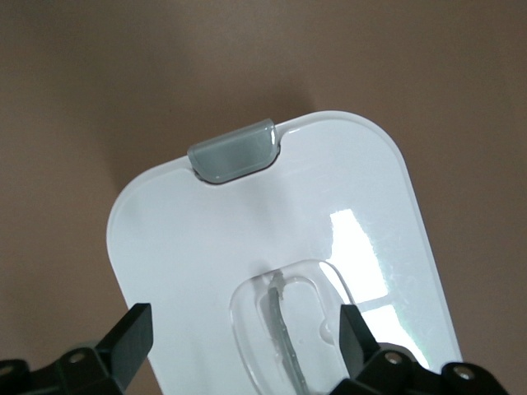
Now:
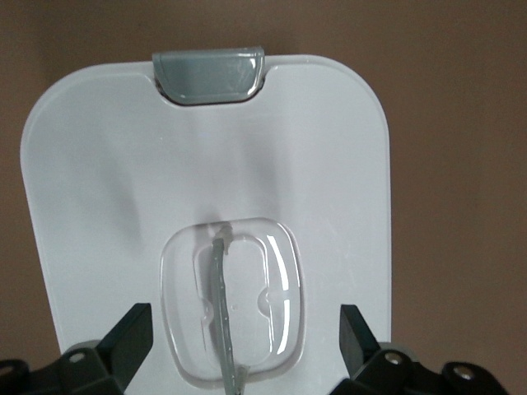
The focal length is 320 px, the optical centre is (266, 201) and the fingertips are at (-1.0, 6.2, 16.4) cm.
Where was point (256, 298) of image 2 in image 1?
[318, 330]
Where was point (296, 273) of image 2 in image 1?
[349, 301]
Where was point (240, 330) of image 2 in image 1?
[310, 361]
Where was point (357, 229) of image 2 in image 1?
[395, 251]
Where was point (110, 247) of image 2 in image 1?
[187, 309]
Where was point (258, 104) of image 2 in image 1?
[280, 167]
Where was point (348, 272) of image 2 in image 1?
[397, 291]
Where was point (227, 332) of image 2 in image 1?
[297, 366]
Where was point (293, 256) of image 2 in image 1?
[342, 286]
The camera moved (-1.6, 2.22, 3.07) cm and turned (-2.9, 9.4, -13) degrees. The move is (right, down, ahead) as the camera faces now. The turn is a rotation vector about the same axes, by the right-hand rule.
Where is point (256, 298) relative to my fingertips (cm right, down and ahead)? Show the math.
Match in image 1: (318, 330)
Lens distortion: small
Without the rotation = (318, 330) rotated by (2.9, -9.4, 13) degrees = (237, 313)
Disparity in x = 237 - 256 = -19 px
Pixels from centre = 237 - 266 = -29 px
Depth = (focal length * move right - pixels from centre * move ahead) / disparity = (320 * (-1.6) - (-29) * 3.07) / (-19) = (-512 - (-89.03)) / (-19) = -422.97 / (-19) = 22.3 cm
Right of the camera = (x - centre x) * depth / focal length = (256 - 266) * 22.3 / 320 = -0.7 cm
Down from the camera = (y - centre y) * depth / focal length = (298 - 201) * 22.3 / 320 = 6.8 cm
Offset = (right, down, depth) - fingertips = (-0.7, 6.8, 22.3) - (-1.0, 6.2, 16.4) = (0.3, 0.6, 5.9) cm
Between the fingers? no
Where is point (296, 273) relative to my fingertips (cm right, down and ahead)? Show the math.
Match in image 1: (349, 301)
Lens distortion: small
Without the rotation = (349, 301) rotated by (2.9, -9.4, 13) degrees = (273, 291)
Disparity in x = 273 - 296 = -23 px
Pixels from centre = 273 - 266 = 7 px
Depth = (focal length * move right - pixels from centre * move ahead) / disparity = (320 * (-1.6) - 7 * 3.07) / (-23) = (-512 - 21.49) / (-23) = -533.49 / (-23) = 23.2 cm
Right of the camera = (x - centre x) * depth / focal length = (296 - 266) * 23.2 / 320 = 2.2 cm
Down from the camera = (y - centre y) * depth / focal length = (273 - 201) * 23.2 / 320 = 5.2 cm
Offset = (right, down, depth) - fingertips = (2.2, 5.2, 23.2) - (-1.0, 6.2, 16.4) = (3.2, -1.0, 6.8) cm
Between the fingers? no
